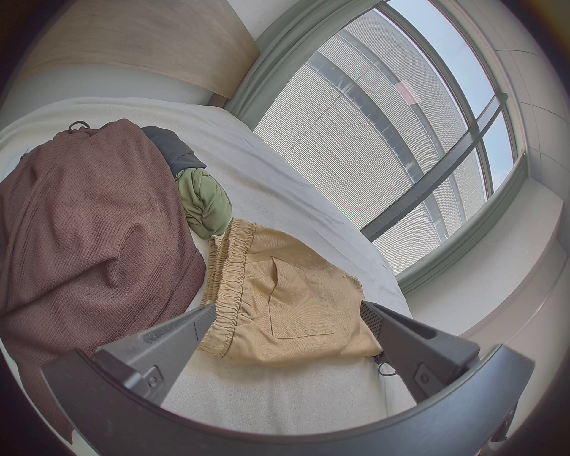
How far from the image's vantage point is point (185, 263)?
0.540ft

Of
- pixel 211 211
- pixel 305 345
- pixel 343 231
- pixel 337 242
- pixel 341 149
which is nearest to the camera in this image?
pixel 305 345

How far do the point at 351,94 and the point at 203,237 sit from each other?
1310 mm

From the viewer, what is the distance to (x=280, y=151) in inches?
43.78

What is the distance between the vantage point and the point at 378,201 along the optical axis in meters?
1.266

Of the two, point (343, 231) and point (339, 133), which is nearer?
point (343, 231)

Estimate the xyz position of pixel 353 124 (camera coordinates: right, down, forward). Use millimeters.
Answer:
(511, -771, 953)

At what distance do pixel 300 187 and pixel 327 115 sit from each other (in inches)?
26.34

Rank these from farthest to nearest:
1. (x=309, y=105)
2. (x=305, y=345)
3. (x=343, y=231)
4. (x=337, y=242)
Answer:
1. (x=309, y=105)
2. (x=343, y=231)
3. (x=337, y=242)
4. (x=305, y=345)

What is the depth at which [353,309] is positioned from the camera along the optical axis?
287mm

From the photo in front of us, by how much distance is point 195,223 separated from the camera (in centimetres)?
21.0

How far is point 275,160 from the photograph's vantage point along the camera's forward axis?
2.574ft

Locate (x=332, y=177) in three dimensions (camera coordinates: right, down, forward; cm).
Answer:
(38.8, -41.6, 119.4)

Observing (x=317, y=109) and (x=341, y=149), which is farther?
(x=341, y=149)

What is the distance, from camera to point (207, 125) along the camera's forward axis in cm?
47.1

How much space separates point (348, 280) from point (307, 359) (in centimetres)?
29.1

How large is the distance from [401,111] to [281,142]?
99.4cm

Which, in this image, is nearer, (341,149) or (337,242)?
(337,242)

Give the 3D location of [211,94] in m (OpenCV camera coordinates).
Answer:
(-0.442, -0.807, 0.685)

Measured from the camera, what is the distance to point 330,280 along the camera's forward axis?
1.077 feet

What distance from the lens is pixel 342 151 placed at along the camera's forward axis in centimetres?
107.5

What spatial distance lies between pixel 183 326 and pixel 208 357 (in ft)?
0.389

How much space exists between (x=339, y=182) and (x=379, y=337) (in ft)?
4.235
